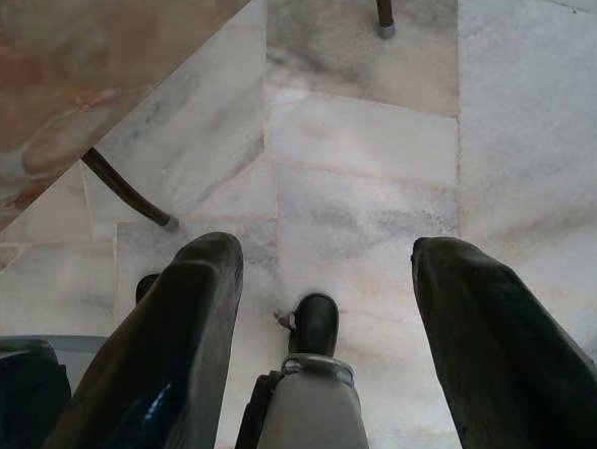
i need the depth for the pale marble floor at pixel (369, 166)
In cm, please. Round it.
It's about 67 centimetres away.
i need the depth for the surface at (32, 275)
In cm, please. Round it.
It's about 69 centimetres away.
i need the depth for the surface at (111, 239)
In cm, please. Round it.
It's about 69 centimetres away.
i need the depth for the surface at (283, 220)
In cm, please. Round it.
It's about 67 centimetres away.
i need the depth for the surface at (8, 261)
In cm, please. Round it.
It's about 69 centimetres away.
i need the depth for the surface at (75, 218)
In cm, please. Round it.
It's about 69 centimetres away.
